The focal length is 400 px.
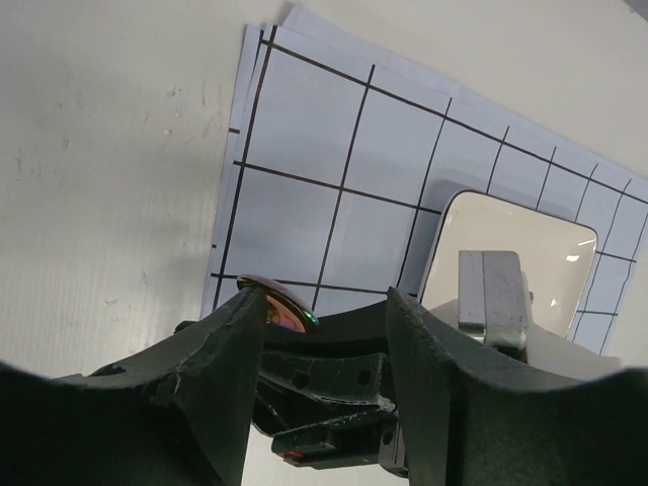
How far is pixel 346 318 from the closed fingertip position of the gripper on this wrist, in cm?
5.4

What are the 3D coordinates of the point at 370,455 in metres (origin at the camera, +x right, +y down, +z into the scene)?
(0.021, 0.095, 0.180)

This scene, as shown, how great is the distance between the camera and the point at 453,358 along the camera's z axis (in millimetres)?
79

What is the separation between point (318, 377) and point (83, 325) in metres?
0.17

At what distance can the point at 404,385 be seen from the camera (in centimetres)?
11.2

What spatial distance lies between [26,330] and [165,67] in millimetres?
185

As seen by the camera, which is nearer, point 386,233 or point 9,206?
point 9,206

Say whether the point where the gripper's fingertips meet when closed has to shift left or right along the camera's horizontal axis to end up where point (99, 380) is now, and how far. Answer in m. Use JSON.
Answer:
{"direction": "left", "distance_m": 0.035}

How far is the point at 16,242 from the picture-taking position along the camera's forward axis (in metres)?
0.23

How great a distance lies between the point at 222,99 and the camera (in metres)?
0.27

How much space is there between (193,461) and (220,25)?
260 mm

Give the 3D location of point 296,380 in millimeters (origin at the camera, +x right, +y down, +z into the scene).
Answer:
(-13, 63, 187)

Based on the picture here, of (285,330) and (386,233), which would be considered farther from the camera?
(386,233)

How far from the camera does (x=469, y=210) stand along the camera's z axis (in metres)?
0.37

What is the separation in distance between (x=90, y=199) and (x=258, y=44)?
5.82 inches

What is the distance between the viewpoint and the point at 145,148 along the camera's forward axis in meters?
0.25

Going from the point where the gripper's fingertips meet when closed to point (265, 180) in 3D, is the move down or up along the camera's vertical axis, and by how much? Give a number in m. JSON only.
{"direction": "up", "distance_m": 0.066}

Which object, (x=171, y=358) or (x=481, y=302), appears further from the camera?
(x=481, y=302)

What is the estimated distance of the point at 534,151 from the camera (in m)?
0.41

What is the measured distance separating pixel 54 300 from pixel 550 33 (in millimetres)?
482

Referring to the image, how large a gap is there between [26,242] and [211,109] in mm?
138

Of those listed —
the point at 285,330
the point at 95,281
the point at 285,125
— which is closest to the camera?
the point at 285,330

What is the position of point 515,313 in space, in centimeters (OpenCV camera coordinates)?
(6.7, 2.3, 13.9)

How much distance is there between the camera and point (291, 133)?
11.44 inches

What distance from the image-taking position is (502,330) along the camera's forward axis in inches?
5.35

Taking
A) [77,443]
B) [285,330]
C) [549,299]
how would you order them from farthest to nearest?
[549,299] > [285,330] > [77,443]

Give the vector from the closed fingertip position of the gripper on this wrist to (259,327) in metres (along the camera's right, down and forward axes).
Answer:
(-0.022, 0.009, -0.016)
